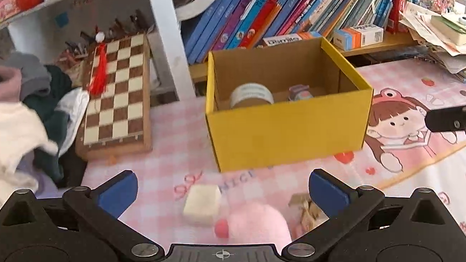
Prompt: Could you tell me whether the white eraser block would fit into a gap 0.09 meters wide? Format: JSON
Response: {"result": true}

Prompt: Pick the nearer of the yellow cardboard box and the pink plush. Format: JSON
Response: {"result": "pink plush"}

